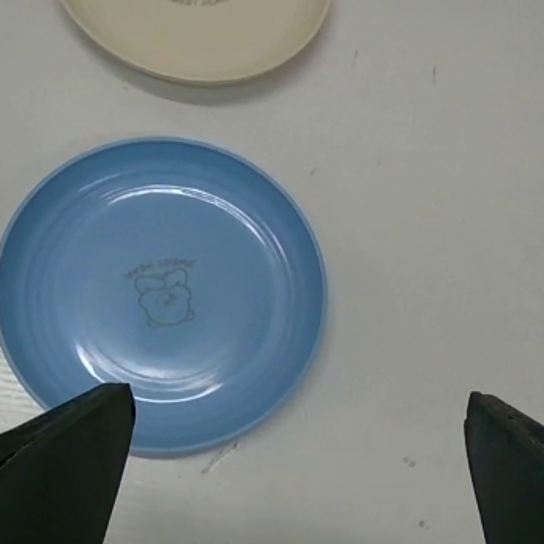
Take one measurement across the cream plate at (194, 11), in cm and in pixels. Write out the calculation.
Actual size ≈ 17.4 cm
Opposite edges: (70, 17), (325, 17)
Apparent size = 325 - 70 = 255 px
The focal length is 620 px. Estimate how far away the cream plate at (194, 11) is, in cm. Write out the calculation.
Depth = focal length * actual size / apparent size = 620 * 17.4 / 255 = 42.3 cm
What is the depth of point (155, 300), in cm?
39.0
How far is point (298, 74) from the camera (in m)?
0.452
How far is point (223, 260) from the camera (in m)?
0.404
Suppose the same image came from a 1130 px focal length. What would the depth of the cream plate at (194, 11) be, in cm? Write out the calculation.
Depth = focal length * actual size / apparent size = 1130 * 17.4 / 255 = 77.1 cm
